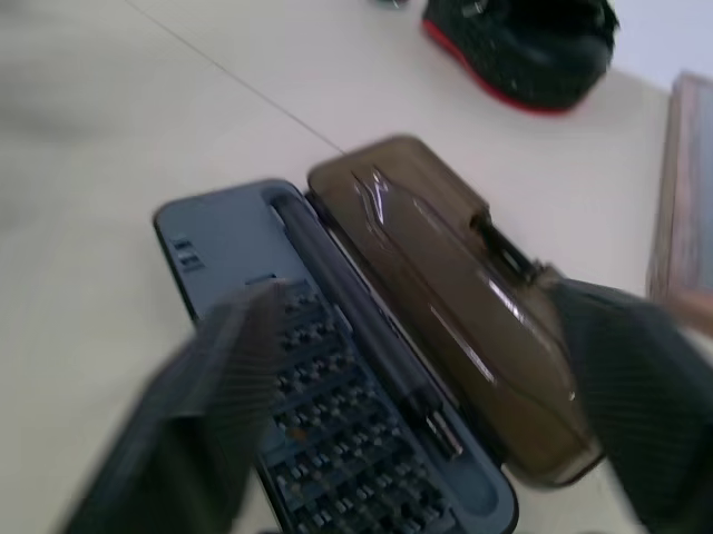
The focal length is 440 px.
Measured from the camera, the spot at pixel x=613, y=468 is 7.5 centimetres away.
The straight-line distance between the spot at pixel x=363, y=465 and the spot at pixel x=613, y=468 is 10.9 centimetres.
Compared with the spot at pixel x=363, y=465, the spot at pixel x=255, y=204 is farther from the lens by 7.8 centimetres.
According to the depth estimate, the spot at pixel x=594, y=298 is 8.4 centimetres from the camera.
